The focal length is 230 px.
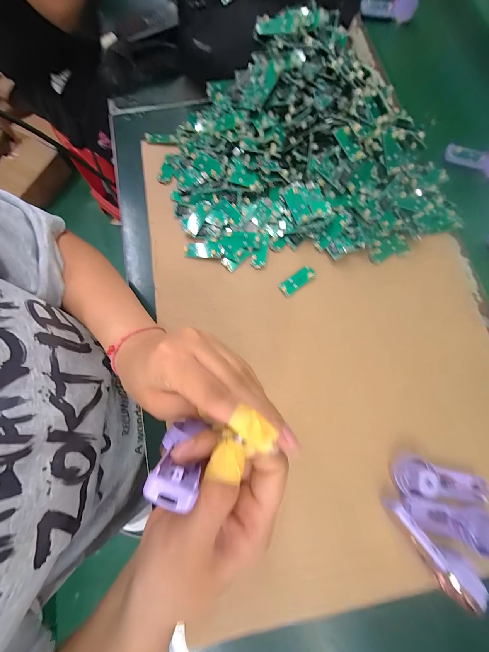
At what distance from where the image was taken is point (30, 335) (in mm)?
179

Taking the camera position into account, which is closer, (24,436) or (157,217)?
(24,436)

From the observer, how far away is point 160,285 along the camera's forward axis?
0.283 m

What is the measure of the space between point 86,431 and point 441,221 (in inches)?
18.62

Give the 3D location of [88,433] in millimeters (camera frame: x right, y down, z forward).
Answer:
(-140, 96, 208)

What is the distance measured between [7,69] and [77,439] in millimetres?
844

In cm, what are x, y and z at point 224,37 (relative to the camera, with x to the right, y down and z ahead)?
(-3.3, -47.1, 36.9)

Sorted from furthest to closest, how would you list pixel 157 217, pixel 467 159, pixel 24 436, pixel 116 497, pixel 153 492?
pixel 467 159, pixel 157 217, pixel 116 497, pixel 24 436, pixel 153 492

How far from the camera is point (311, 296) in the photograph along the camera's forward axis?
0.932 ft

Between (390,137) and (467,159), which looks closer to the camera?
(390,137)

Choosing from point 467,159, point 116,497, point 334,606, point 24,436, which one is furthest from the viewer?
point 467,159

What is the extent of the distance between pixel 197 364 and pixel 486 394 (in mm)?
355

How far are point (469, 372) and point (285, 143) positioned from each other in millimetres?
367

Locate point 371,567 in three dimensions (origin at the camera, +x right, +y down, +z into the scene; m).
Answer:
(0.126, 0.239, 0.227)

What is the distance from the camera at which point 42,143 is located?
1.044 metres

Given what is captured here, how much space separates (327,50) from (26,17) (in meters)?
0.558

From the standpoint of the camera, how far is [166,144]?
325 millimetres

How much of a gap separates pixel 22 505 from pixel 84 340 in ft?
0.424

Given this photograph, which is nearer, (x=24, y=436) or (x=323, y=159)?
(x=24, y=436)

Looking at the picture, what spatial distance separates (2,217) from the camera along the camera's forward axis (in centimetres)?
19.7

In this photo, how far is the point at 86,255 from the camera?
25.9cm

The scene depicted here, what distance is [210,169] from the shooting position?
29.3 cm

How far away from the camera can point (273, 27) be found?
281mm
